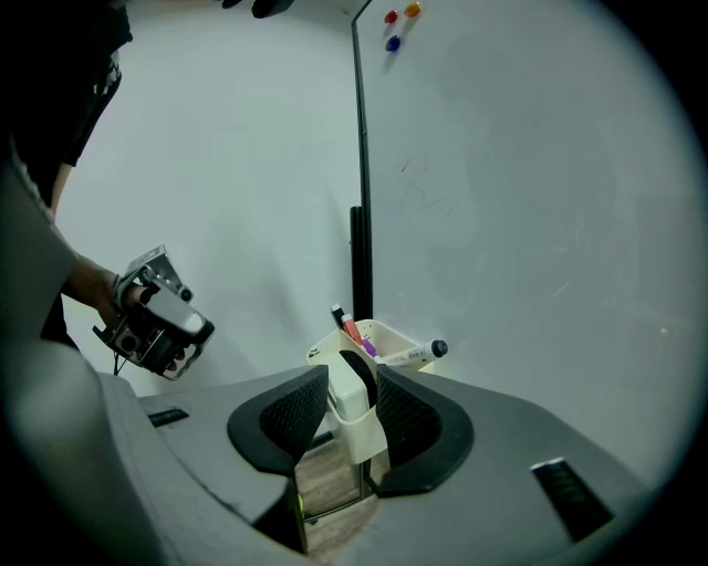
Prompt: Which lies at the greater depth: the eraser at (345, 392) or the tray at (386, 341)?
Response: tray

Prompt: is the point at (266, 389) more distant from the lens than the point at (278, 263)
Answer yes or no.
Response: No.

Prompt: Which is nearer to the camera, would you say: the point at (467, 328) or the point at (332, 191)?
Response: point at (467, 328)

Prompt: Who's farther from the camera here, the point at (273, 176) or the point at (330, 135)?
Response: point at (330, 135)

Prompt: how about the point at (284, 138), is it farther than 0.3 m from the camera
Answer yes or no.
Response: Yes.

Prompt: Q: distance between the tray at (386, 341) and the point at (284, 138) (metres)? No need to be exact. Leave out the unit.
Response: 0.82

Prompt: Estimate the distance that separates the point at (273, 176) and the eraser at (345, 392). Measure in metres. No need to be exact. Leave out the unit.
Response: 0.72

